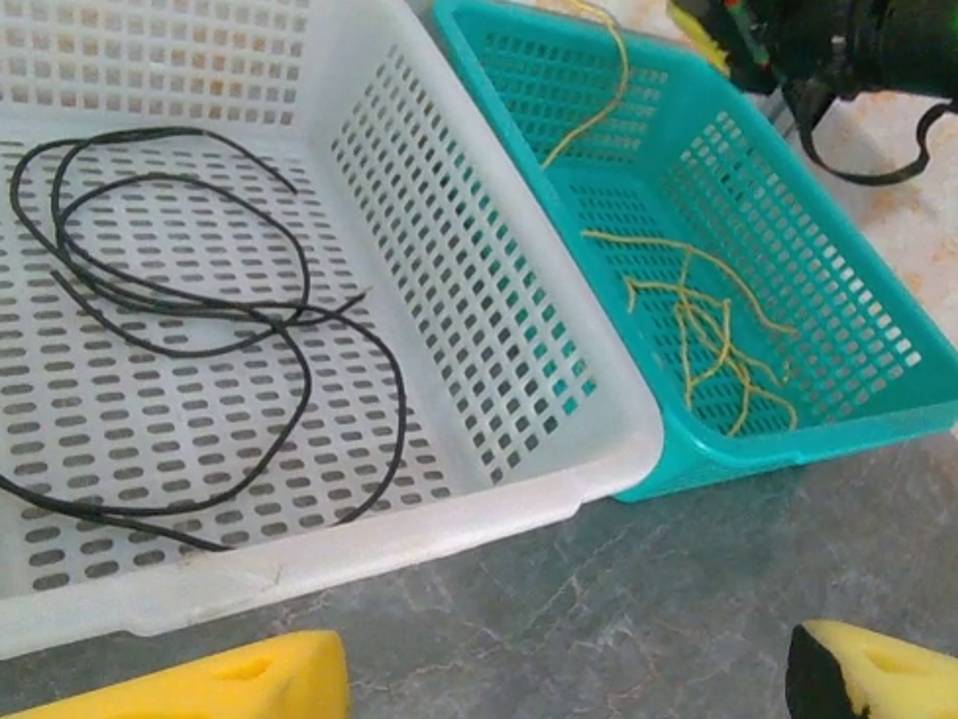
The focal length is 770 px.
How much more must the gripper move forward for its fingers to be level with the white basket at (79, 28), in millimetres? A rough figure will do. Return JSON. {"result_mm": 346}
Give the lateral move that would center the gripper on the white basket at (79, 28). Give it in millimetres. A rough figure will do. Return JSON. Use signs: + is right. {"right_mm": -244}
